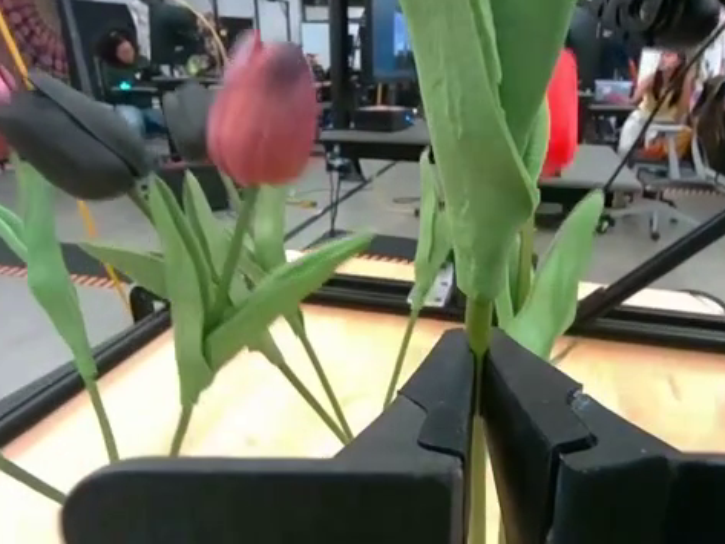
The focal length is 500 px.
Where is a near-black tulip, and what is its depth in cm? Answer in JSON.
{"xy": [63, 131], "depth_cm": 16.9}
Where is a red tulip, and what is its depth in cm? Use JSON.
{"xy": [261, 131], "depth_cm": 15.4}
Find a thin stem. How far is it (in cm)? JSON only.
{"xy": [244, 216], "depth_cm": 17.7}
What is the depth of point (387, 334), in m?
0.63
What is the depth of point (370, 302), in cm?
68.6
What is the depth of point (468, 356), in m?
0.09
